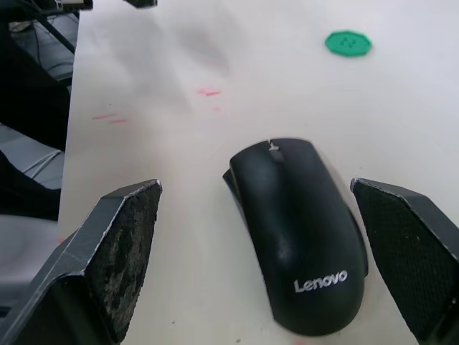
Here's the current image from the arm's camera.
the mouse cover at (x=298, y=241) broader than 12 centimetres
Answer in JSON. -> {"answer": false}
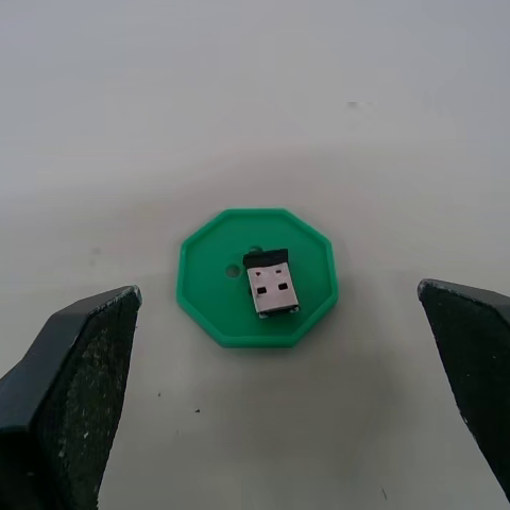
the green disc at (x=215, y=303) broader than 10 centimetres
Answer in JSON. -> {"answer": false}
